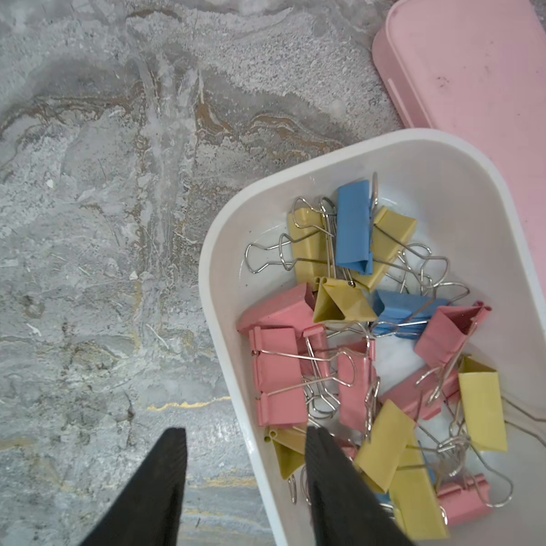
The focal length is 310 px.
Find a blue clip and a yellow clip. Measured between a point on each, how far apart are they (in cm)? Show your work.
Blue clip: at (355, 199), depth: about 19.4 cm
Yellow clip: at (480, 380), depth: about 19.1 cm
Gap across the image: about 13.1 cm
Depth gap = 19.4 - 19.1 = 0.3 cm
Straight-line distance = sqrt(gap across the image^2 + depth gap^2) = sqrt(13.1^2 + 0.3^2) = 13.1 cm
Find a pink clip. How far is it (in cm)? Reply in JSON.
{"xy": [449, 328], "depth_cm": 18.1}
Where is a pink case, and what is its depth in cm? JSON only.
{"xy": [467, 65], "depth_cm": 19.1}
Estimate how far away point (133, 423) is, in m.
0.220
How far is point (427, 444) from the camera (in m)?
0.222
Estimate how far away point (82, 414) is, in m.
0.220
